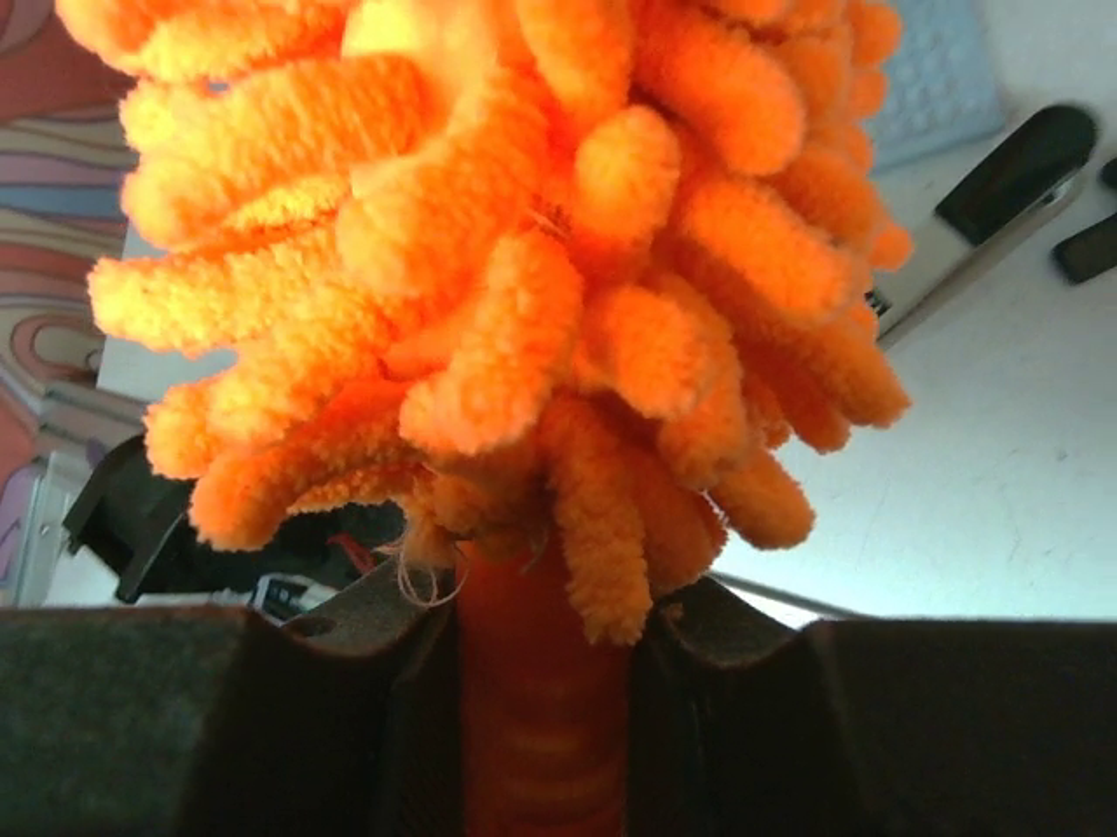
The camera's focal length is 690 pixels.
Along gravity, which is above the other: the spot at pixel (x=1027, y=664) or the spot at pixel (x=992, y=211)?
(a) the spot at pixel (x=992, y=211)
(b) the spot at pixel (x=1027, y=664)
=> b
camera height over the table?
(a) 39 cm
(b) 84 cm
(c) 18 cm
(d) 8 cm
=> a
